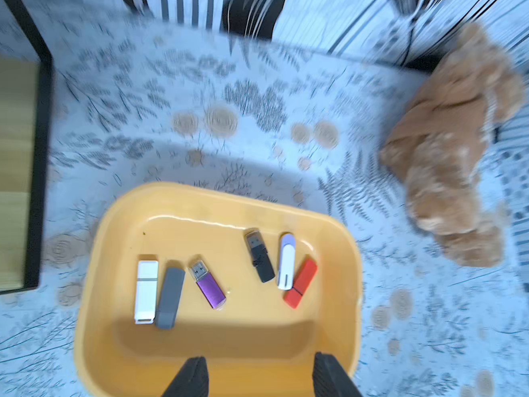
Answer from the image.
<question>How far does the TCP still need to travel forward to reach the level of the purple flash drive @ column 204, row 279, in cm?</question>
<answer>15.6 cm</answer>
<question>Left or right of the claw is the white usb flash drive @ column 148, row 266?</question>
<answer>left</answer>
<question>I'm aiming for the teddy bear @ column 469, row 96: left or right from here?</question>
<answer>right</answer>
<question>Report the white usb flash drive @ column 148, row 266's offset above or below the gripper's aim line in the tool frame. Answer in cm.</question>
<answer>down: 7.4 cm</answer>
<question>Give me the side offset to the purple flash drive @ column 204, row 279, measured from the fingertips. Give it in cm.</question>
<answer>left: 5.0 cm</answer>
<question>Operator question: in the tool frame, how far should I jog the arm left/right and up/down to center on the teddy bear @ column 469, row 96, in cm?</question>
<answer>right: 28.1 cm, then up: 5.6 cm</answer>
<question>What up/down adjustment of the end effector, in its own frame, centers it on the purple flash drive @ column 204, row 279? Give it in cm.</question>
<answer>down: 9.6 cm</answer>
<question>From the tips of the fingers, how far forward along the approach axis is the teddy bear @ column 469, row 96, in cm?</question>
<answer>31.5 cm</answer>
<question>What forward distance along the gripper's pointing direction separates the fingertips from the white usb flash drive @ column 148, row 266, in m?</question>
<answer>0.149 m</answer>
